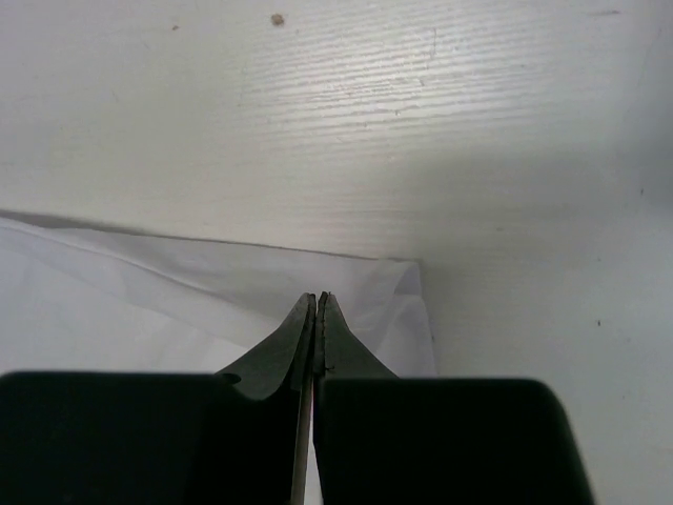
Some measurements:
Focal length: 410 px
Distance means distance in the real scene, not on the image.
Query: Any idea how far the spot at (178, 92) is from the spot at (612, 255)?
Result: Around 23.4 cm
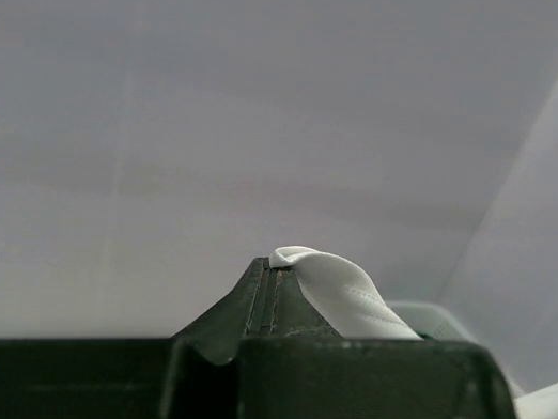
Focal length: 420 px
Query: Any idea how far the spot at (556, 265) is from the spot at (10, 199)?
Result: Around 99.1 cm
